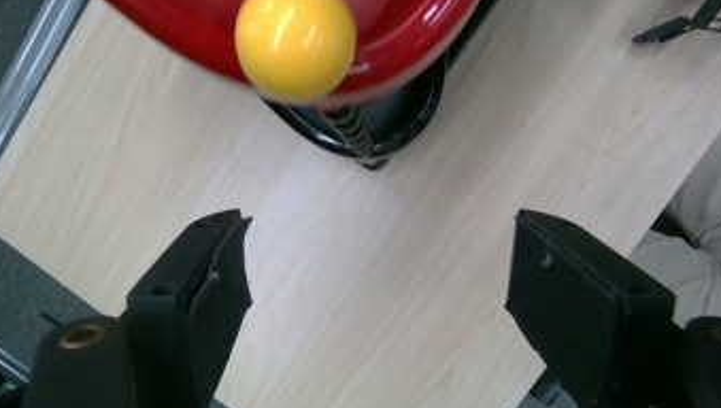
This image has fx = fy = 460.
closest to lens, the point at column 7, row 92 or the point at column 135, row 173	the point at column 135, row 173
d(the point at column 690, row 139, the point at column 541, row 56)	15 centimeters
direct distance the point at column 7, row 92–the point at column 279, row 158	106 centimeters
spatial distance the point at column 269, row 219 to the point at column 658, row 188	37 centimeters
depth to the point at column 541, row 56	45 centimeters
